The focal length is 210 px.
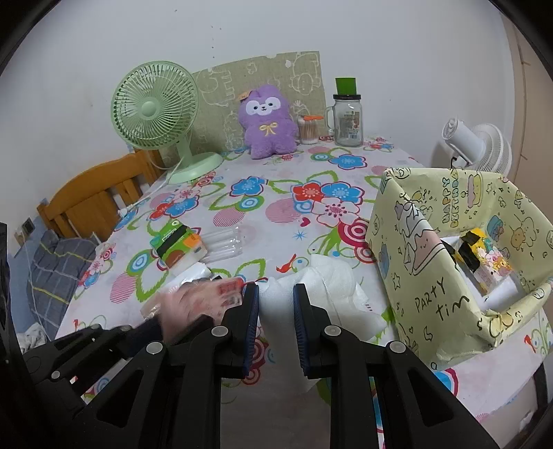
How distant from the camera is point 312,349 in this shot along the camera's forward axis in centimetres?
7.1

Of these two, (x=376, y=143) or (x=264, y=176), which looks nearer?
(x=264, y=176)

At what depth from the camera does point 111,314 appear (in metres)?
0.208

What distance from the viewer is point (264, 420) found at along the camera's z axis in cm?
11.5

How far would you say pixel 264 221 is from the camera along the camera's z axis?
0.988 ft

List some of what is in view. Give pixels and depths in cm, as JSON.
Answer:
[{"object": "pale yellow party-print box", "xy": [432, 276], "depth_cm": 9.3}, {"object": "white foam sheet", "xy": [332, 287], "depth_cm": 13.1}]

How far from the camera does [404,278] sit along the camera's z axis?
5.17 inches

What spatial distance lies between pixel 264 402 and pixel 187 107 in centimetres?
50.5

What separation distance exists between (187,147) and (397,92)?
2.210 feet

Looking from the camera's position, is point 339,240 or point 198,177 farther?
point 198,177

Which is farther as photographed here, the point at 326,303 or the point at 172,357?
the point at 326,303

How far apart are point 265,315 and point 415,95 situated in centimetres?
80.0

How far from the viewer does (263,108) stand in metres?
0.466

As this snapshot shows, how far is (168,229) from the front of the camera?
258mm

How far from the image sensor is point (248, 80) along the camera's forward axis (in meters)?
0.489

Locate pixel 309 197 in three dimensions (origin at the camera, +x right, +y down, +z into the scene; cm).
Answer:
(5.5, -6.2, 32.9)

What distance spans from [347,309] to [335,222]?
164mm

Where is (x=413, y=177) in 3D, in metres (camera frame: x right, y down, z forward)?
(0.124, -0.054, 0.156)
